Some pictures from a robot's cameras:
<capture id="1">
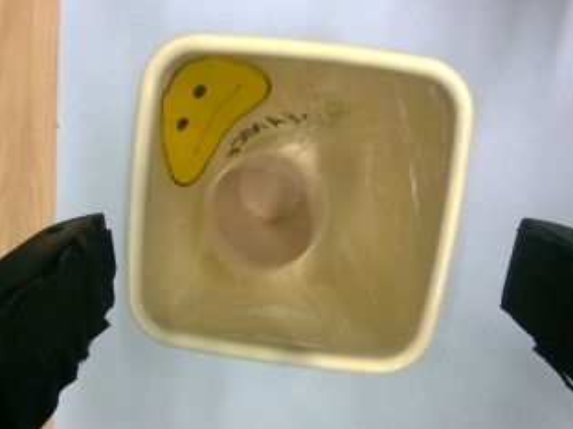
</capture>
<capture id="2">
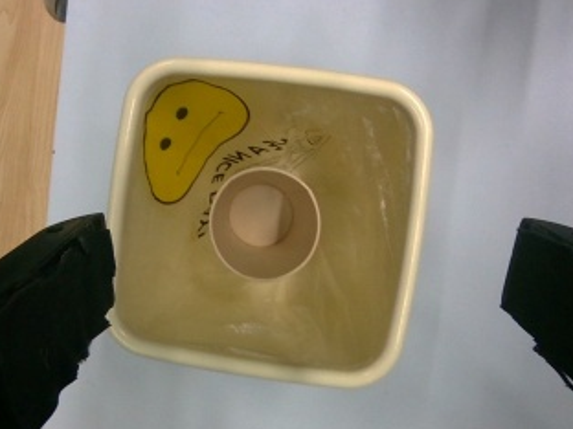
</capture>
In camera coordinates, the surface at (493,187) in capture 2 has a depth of 336 millimeters.
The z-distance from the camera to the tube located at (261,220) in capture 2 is 327 millimeters.
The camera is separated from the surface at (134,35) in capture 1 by 326 millimeters.
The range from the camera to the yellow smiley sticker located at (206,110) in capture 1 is 235 millimeters.
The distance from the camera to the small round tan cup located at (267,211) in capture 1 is 322 millimeters.
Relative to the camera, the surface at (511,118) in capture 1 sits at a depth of 322 millimeters.
